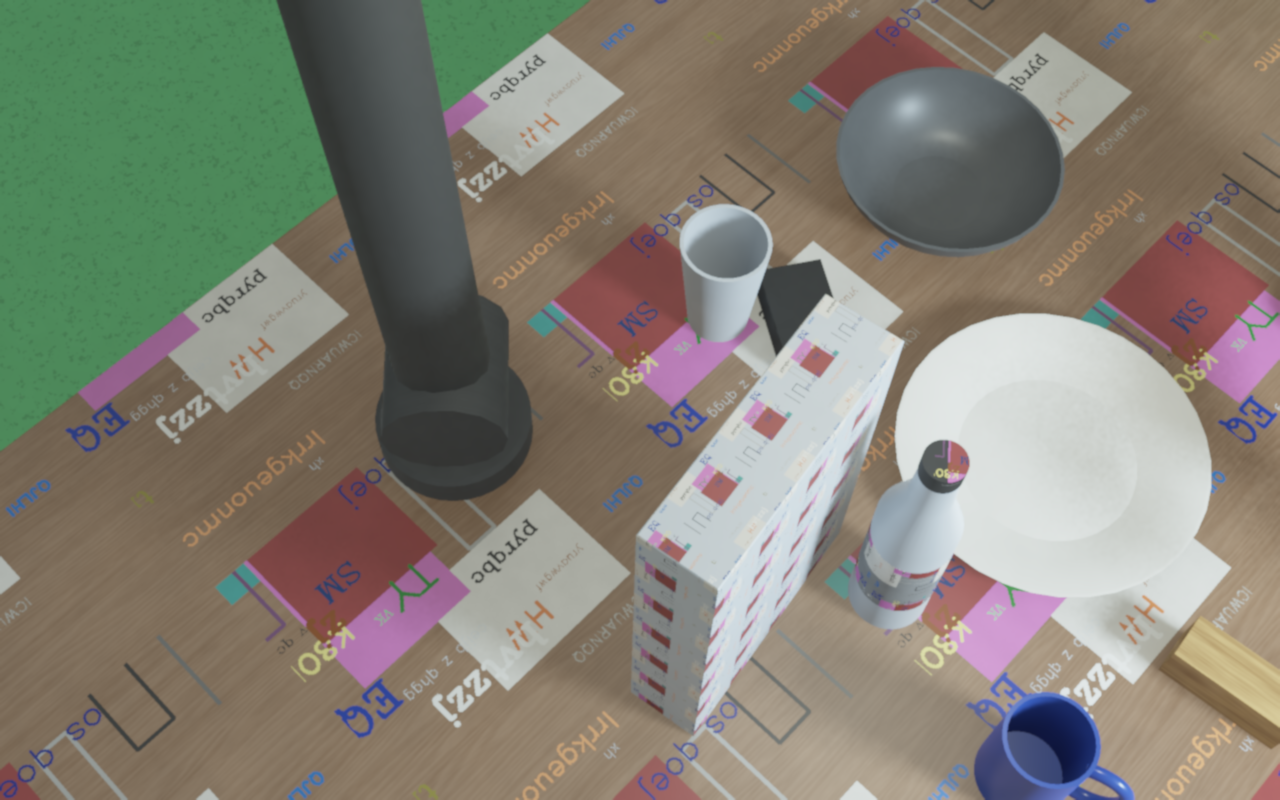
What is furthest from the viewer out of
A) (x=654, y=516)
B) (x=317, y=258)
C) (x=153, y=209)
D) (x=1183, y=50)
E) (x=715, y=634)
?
(x=153, y=209)

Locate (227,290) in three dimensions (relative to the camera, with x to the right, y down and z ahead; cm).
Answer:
(-34.4, -9.1, 127.4)

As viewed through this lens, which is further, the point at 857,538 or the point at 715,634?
the point at 857,538

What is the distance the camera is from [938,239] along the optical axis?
1302 mm

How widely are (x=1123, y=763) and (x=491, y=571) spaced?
0.484 metres

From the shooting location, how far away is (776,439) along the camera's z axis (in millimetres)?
885

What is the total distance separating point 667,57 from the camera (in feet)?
4.584

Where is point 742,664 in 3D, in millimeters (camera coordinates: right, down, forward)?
(75, 193, 1116)

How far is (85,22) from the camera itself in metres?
2.435

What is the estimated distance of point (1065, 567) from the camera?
1.157 meters

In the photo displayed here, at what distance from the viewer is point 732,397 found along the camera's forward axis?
123.4 centimetres

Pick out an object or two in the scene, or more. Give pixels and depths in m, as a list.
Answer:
- bowl [949, 161]: 1.342 m
- box [755, 512]: 0.863 m

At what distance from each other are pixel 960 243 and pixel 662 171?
264mm

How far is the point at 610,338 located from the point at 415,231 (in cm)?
37.4

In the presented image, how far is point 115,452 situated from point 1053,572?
733mm

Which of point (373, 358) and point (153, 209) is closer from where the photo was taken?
point (373, 358)

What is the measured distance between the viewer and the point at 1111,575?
115.0cm

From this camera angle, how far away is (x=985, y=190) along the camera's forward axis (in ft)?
4.357
